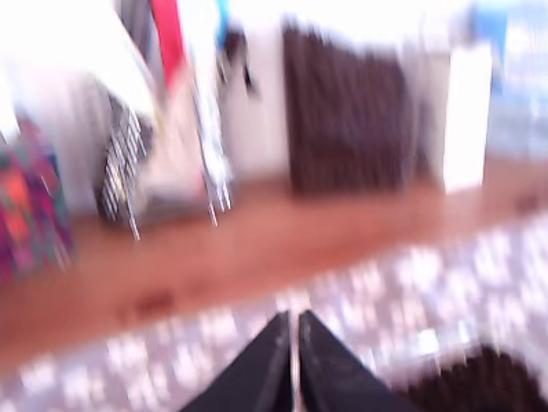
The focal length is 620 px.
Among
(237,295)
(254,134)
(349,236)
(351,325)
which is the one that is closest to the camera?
(351,325)

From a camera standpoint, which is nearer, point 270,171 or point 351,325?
point 351,325

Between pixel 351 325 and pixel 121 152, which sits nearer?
pixel 351 325

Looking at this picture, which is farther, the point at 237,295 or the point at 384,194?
the point at 384,194

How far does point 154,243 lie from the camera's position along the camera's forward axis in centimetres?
63.5

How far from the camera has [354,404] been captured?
0.299ft

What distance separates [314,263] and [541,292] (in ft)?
0.642

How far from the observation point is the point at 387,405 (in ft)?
0.297

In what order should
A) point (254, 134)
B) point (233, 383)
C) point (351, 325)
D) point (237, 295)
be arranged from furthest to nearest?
point (254, 134) > point (237, 295) > point (351, 325) > point (233, 383)

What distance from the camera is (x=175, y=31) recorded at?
0.575 m

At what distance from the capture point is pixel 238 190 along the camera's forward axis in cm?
73.1

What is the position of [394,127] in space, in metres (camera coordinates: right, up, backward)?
(0.131, 0.086, -0.677)

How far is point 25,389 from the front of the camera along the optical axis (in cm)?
45.2

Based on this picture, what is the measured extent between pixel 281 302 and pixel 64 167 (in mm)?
312

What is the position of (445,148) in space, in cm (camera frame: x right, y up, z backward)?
(19.3, 6.5, -70.3)

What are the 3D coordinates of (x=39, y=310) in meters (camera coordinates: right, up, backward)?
(-0.205, -0.091, -0.547)

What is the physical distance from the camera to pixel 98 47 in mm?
574

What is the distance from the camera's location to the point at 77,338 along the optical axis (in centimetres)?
50.7

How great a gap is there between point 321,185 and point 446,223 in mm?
145

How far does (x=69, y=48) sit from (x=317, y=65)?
24.4cm

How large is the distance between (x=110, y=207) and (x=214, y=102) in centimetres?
15.8

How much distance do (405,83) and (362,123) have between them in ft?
0.213

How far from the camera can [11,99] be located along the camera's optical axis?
63.3cm
